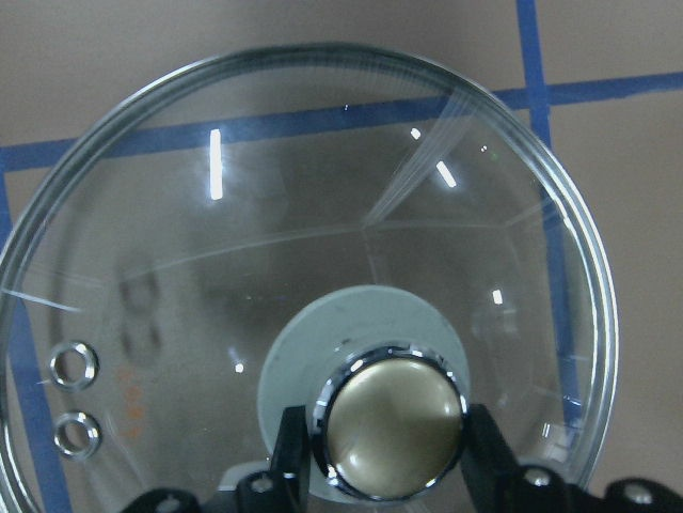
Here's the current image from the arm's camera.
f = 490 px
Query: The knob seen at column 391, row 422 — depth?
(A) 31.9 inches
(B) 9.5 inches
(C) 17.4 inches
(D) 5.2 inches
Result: D
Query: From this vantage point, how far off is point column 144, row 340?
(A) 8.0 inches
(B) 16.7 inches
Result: A
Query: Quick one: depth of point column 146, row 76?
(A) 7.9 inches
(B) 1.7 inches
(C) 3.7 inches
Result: A
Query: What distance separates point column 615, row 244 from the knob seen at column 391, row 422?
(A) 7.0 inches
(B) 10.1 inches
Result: A
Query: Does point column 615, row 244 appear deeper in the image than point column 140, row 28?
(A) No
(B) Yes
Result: B
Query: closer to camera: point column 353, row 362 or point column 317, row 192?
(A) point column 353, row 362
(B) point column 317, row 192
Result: A
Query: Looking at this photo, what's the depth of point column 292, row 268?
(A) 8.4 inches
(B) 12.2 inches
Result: A
